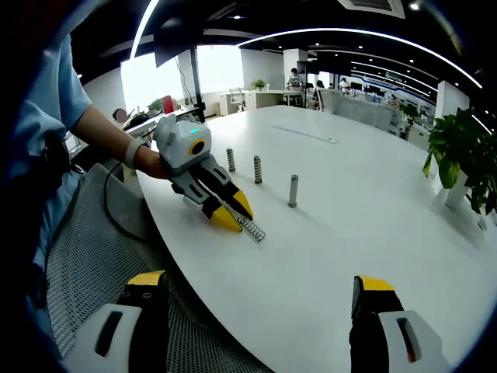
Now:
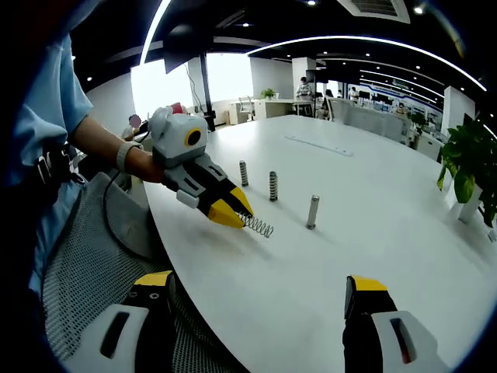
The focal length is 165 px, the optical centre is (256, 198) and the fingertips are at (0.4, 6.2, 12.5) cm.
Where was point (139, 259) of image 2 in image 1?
[135, 240]
